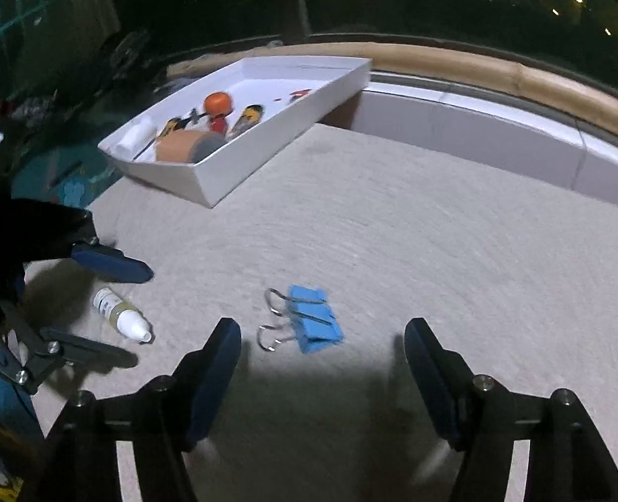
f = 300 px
1. Need depth of the low grey wall at (521, 135) from the camera.
A: 507 millimetres
B: 283 millimetres
C: 1623 millimetres
D: 907 millimetres
B: 283 millimetres
2. Find the depth of the point at (166, 336).
A: 160 millimetres
B: 97 millimetres
C: 36 millimetres
D: 59 millimetres
A: 160 millimetres
3. Depth of the point at (344, 263) from the viewer?
A: 80 millimetres
B: 175 millimetres
B: 175 millimetres
4. What's the camera's distance to the point at (361, 232)?
A: 282 millimetres
B: 188 millimetres
B: 188 millimetres
